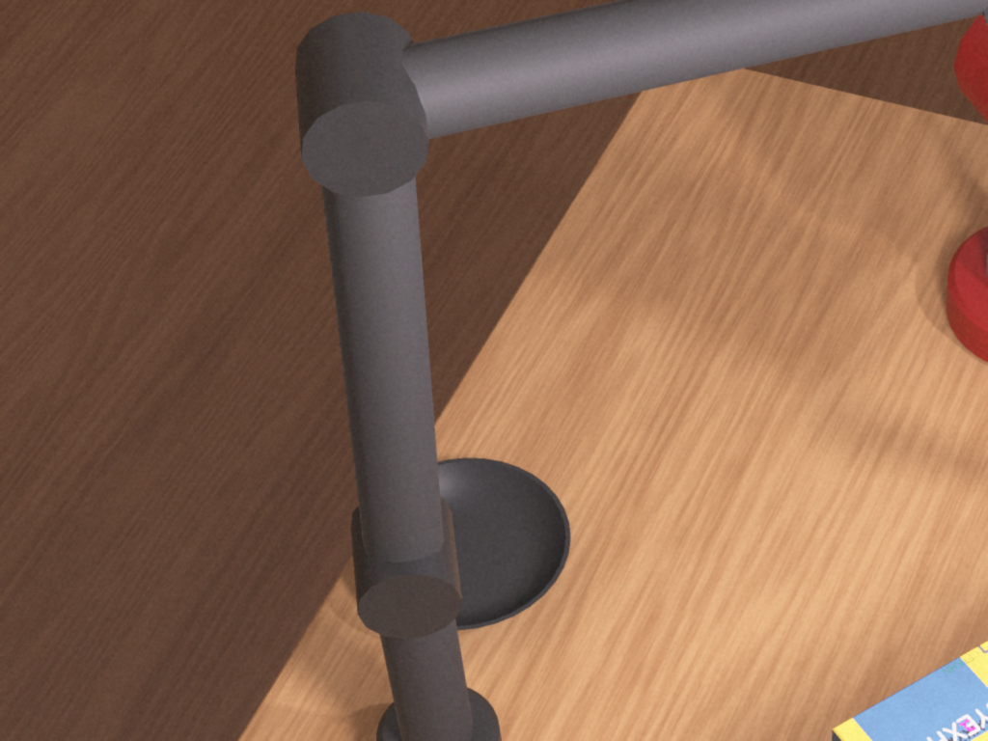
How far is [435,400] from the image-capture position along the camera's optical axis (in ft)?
8.83

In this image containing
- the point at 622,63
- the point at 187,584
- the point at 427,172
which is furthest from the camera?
the point at 427,172

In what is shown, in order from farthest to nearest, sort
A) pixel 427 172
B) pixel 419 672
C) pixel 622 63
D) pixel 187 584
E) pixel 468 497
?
pixel 427 172 → pixel 187 584 → pixel 468 497 → pixel 419 672 → pixel 622 63

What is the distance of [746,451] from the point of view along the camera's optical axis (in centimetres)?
151.5

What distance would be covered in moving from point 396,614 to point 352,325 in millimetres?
195

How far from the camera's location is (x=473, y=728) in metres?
1.35

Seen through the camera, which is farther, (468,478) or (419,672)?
(468,478)

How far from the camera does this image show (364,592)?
121.6cm

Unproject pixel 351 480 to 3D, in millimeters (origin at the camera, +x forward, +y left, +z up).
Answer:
(2626, 151, -116)

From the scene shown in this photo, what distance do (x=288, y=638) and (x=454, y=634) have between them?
1230mm

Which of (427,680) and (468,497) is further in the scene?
(468,497)

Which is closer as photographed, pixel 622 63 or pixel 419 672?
pixel 622 63

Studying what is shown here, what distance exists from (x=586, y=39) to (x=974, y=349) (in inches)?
22.91

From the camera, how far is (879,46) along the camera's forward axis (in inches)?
118.79

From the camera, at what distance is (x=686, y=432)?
1.53 meters

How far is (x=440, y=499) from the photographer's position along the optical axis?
120.9 cm

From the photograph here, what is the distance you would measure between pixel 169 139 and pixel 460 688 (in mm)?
1808

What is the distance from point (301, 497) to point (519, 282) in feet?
1.24

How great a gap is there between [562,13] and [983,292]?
0.57 meters

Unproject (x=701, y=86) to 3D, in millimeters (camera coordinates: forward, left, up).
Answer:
(1744, -147, 201)

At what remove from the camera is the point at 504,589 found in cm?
145.5

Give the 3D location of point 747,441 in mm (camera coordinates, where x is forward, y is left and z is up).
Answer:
(1520, -156, -44)

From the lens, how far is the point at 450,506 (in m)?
1.50
